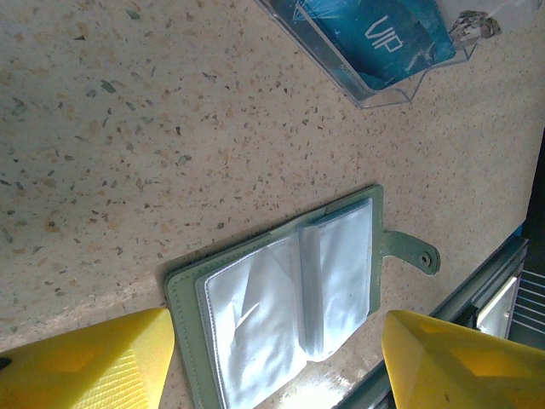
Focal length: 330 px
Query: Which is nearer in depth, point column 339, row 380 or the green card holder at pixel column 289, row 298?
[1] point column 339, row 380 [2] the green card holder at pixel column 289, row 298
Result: [2] the green card holder at pixel column 289, row 298
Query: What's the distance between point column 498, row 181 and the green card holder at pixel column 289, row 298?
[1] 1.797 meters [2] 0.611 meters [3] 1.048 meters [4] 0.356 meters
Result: [4] 0.356 meters
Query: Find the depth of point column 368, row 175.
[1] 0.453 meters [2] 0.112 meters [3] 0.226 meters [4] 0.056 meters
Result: [3] 0.226 meters
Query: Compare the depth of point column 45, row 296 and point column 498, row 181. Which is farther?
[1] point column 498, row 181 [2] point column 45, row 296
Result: [1] point column 498, row 181
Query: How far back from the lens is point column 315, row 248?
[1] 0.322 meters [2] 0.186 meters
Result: [2] 0.186 meters
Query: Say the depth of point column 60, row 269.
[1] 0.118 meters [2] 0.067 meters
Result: [1] 0.118 meters
